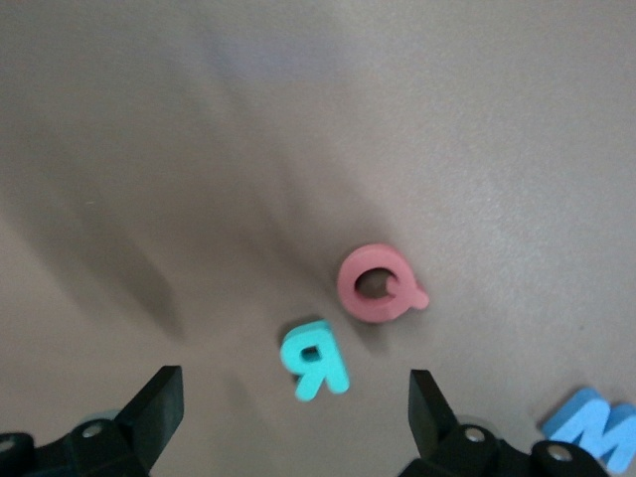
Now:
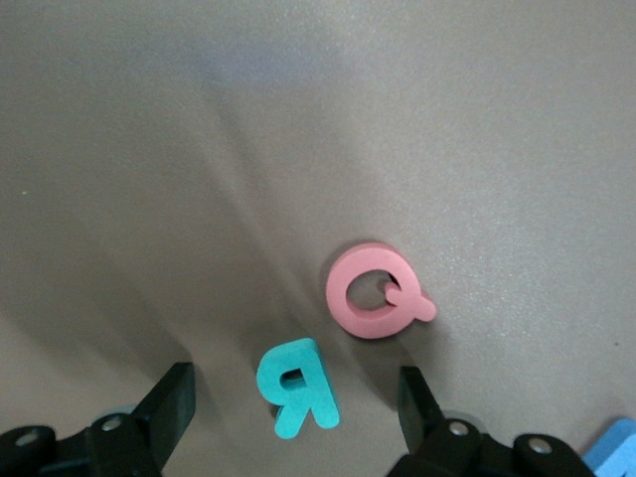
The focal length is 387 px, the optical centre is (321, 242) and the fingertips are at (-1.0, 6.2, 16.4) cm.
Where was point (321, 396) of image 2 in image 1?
[334, 367]
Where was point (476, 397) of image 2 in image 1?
[462, 370]
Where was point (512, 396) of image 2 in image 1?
[492, 369]
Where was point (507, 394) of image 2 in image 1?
[488, 367]
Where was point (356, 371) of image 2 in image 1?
[363, 345]
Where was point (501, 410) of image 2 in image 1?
[483, 381]
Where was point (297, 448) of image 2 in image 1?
[313, 409]
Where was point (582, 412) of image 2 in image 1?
[551, 383]
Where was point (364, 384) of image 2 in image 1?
[370, 356]
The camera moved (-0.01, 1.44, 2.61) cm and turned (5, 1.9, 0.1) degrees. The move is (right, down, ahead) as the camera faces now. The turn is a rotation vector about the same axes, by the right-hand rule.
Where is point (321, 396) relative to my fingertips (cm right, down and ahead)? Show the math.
In image 1: (334, 367)
Lens distortion: small
With the camera's turn undone = (334, 367) rotated by (-5, -1.9, -0.1) degrees = (322, 405)
Disparity in y = 405 - 396 = 9 px, too small to triangulate
Estimated depth: about 14.2 cm
Right of the camera = (x - centre x) * depth / focal length = (321 - 321) * 14.2 / 387 = 0.0 cm
Down from the camera = (y - centre y) * depth / focal length = (396 - 242) * 14.2 / 387 = 5.7 cm
Offset = (right, down, depth) - fingertips = (0.0, 5.7, 14.2) - (-1.0, 6.2, 16.4) = (1.0, -0.5, -2.2) cm
If I closed now, would that point be between the fingertips? yes
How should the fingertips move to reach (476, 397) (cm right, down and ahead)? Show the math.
In image 1: (462, 370)
Lens distortion: small
With the camera's turn undone = (462, 370) rotated by (-5, -1.9, -0.1) degrees = (452, 407)
Disparity in x = 452 - 476 = -24 px
Pixels from centre = 452 - 321 = 131 px
Depth = (focal length * move right - pixels from centre * move ahead) / disparity = (387 * (-0.01) - 131 * 2.61) / (-24) = (-3.87 - 341.91) / (-24) = -345.78 / (-24) = 14.4 cm
Right of the camera = (x - centre x) * depth / focal length = (476 - 321) * 14.4 / 387 = 5.8 cm
Down from the camera = (y - centre y) * depth / focal length = (397 - 242) * 14.4 / 387 = 5.8 cm
Offset = (right, down, depth) - fingertips = (5.8, 5.8, 14.4) - (-1.0, 6.2, 16.4) = (6.8, -0.4, -2.0) cm
If I closed now, would that point be between the fingertips? no
